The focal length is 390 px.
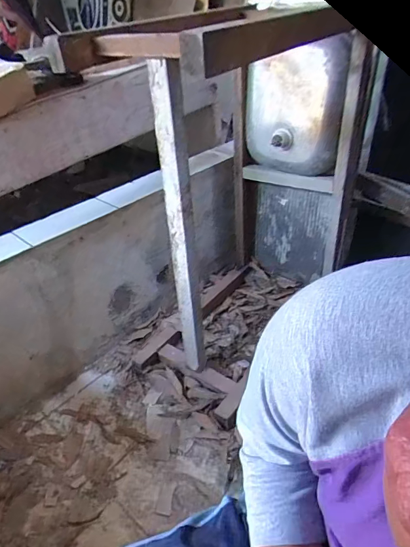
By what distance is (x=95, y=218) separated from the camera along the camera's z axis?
126.5 cm

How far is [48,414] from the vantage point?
1.298m

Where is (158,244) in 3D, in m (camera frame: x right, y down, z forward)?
(-0.179, -0.109, 1.487)

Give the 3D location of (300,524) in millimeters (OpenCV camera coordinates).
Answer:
(89, 235, 365)

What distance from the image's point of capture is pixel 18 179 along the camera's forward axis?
1228 millimetres

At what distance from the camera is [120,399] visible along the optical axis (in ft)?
4.354

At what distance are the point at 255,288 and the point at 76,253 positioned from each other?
836 millimetres

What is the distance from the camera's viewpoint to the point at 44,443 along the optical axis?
1.209 meters

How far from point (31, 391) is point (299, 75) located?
4.600 ft

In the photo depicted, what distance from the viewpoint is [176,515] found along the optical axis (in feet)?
3.329

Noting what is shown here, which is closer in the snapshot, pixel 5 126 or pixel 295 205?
pixel 5 126

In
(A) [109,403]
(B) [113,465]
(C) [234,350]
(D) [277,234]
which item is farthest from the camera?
(D) [277,234]

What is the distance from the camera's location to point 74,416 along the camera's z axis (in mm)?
1287

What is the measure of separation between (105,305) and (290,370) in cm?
125.7

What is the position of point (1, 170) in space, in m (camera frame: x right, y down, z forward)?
(-0.612, -0.310, 1.172)

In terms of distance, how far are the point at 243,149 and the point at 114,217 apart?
1.830 feet

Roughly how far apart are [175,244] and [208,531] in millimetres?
713

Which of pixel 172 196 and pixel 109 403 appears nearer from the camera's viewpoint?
pixel 172 196

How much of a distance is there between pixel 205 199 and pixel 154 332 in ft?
1.977

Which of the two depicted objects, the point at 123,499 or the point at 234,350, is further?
the point at 234,350

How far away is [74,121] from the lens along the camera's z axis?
130.2 centimetres

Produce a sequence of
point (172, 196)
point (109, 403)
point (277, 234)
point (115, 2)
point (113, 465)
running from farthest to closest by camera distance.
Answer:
point (115, 2), point (277, 234), point (109, 403), point (113, 465), point (172, 196)

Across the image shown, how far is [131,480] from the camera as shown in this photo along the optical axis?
1.107 m
